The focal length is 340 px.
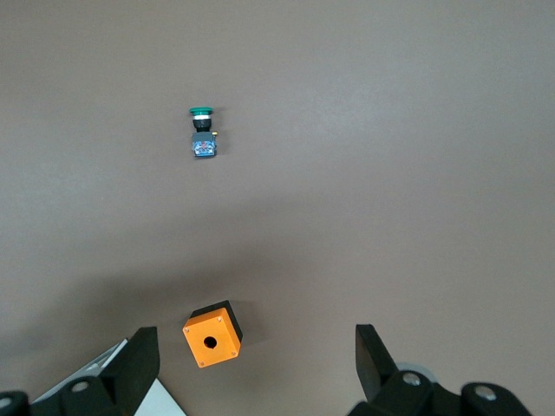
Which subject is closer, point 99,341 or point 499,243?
point 499,243

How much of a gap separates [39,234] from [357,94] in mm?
611

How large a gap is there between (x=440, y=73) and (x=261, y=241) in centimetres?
40.4

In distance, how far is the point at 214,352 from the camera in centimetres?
56.0

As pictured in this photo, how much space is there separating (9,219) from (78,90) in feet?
0.879

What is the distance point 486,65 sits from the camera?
20.85 inches

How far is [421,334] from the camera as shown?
61.0cm

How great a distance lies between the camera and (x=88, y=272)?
24.04 inches

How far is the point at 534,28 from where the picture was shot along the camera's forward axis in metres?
0.518

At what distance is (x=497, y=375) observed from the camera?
0.617 m

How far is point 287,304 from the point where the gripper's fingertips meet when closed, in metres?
0.460

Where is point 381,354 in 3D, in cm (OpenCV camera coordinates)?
(3.7, 5.3, 12.1)

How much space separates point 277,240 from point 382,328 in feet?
0.834

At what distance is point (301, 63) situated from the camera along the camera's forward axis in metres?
0.539

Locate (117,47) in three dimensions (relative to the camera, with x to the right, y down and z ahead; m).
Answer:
(-0.265, -0.266, 0.544)

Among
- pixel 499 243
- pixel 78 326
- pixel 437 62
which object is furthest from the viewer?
pixel 78 326

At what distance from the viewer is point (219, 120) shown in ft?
1.833

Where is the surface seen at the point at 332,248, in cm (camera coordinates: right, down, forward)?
(9.3, 6.8, 58.9)

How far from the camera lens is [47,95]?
22.08 inches

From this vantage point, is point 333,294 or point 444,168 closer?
point 444,168

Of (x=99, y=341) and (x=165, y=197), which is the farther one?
(x=99, y=341)

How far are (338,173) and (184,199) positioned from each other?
26.9 centimetres

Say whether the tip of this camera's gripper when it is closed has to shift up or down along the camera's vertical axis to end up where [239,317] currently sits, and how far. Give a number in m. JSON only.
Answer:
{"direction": "down", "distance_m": 0.139}

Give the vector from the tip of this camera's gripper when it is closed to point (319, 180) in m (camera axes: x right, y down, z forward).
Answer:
(0.078, -0.108, 0.406)

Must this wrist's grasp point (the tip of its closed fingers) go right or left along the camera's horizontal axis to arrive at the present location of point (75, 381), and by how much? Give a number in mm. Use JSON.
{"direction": "left", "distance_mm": 53}

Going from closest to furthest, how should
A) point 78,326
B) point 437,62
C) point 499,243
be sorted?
1. point 437,62
2. point 499,243
3. point 78,326

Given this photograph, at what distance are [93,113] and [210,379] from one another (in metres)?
0.526
